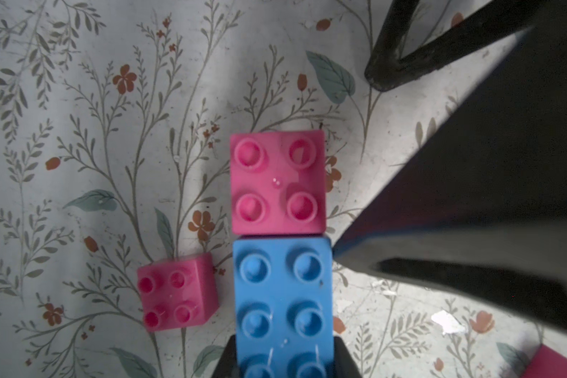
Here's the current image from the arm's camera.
Input: To push the pink brick at pixel (277, 162) away from the pink square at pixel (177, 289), should I put my hand on the left or right side of the pink brick at pixel (277, 162), as seen from the camera? Format: JSON
Output: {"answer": "left"}
Input: Suppose a calibration error shifted a marker from the pink brick at pixel (277, 162) to the pink square. In which direction is the shift, right or left? Format: JSON
Output: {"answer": "left"}
Input: Sorting items by how far they are from the camera, farthest first, does the pink brick at pixel (277, 162) come after the pink square? Format: JSON
Output: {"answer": "yes"}
Input: Which of the pink brick at pixel (277, 162) or the pink square has the larger y coordinate if y increases downward in the image? Format: JSON
Output: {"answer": "the pink square"}
